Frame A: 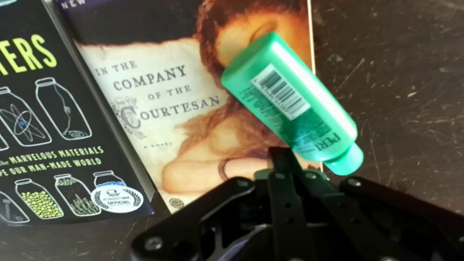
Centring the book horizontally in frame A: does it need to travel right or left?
Right.
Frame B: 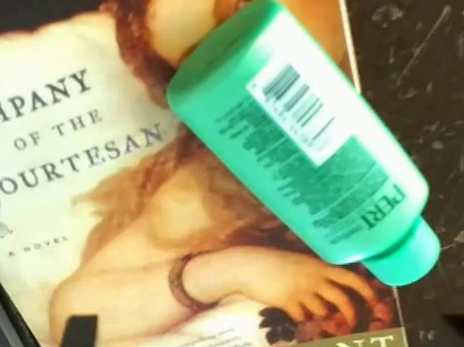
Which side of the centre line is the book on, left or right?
Left.
